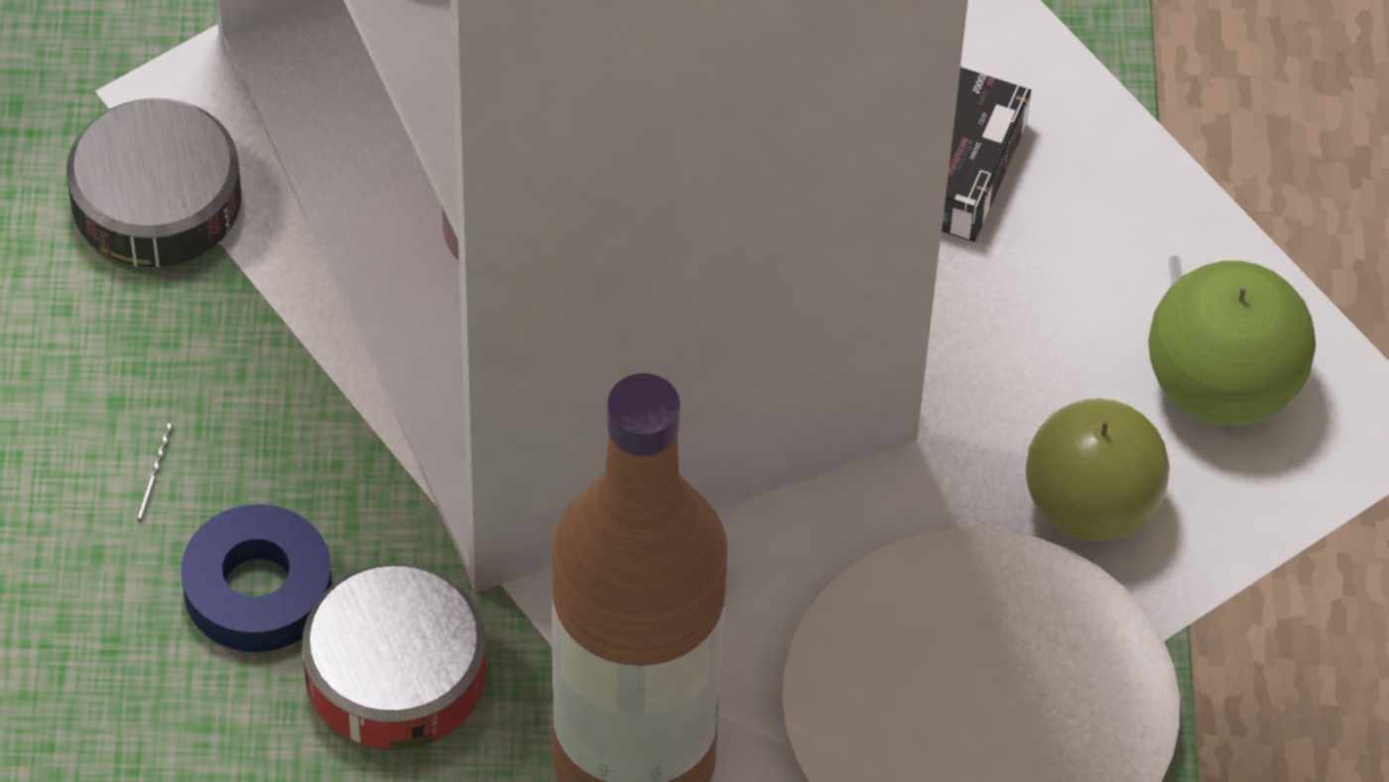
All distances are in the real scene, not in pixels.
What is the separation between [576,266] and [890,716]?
29.6cm

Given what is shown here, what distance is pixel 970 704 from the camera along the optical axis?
2228 mm

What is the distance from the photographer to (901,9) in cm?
200.7

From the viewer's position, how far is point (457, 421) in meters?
2.30

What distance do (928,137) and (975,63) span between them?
0.35 meters

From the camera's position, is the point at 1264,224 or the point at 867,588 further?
the point at 1264,224

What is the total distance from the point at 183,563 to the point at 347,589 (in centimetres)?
8.4

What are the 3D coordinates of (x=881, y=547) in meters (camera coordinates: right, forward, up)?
(0.090, 2.279, -0.075)

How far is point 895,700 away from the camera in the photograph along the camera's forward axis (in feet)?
7.31

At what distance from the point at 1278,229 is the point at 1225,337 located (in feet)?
4.07

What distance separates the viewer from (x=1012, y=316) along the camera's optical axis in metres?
2.35

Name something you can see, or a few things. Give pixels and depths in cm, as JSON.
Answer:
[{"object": "can", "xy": [394, 656], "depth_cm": 220.0}]

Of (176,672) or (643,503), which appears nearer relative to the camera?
(643,503)

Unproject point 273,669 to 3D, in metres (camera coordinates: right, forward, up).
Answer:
(-0.198, 2.235, -0.131)

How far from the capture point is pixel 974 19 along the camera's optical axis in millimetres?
2455

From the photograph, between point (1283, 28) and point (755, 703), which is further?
point (1283, 28)

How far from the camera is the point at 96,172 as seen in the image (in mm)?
2346

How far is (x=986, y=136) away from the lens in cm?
237.6
